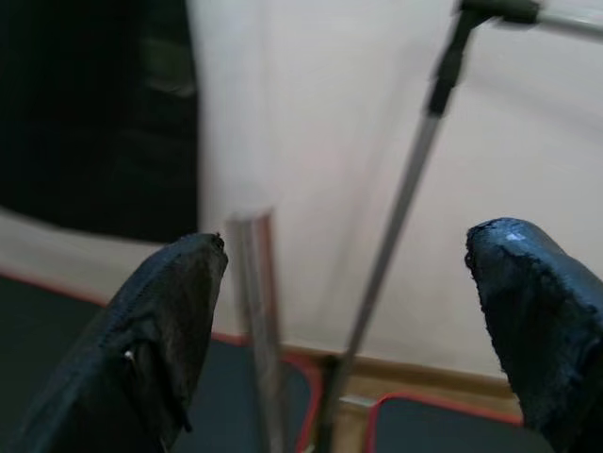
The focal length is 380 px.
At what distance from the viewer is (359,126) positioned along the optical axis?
1.549 feet

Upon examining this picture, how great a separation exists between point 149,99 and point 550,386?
1.469ft

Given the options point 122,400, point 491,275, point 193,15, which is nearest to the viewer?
point 122,400

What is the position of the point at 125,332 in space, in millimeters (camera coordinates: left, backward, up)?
(28, -61, -17)

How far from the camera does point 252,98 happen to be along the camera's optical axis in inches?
17.77

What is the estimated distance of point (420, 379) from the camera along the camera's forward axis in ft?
2.621

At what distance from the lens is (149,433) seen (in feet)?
0.219

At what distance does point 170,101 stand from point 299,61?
0.493 feet

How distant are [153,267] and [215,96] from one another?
0.412 meters

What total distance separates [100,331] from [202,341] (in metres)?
0.030

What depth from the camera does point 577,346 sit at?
6.2 centimetres

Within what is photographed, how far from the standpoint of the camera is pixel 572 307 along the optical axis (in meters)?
0.063

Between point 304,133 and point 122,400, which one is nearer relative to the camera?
point 122,400

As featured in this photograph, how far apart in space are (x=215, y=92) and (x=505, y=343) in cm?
43.2

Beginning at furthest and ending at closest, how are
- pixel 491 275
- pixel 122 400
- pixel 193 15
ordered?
pixel 193 15, pixel 491 275, pixel 122 400

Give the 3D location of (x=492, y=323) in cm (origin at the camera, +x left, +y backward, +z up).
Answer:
(-4.3, -8.7, -2.3)

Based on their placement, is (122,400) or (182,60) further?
(182,60)

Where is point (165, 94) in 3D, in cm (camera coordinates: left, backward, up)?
(15.1, -42.0, 14.1)

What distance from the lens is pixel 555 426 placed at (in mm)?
67

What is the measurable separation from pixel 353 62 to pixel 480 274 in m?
0.385

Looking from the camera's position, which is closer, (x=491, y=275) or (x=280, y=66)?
(x=491, y=275)

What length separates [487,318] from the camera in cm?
9.0

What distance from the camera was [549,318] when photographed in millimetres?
68
